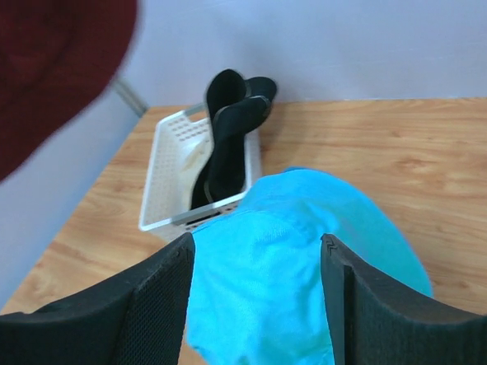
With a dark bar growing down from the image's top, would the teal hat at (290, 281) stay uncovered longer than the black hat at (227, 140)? Yes
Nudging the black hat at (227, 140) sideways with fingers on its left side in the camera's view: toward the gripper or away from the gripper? Toward the gripper
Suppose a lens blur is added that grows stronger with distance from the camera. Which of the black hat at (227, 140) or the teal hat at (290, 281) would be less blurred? The teal hat
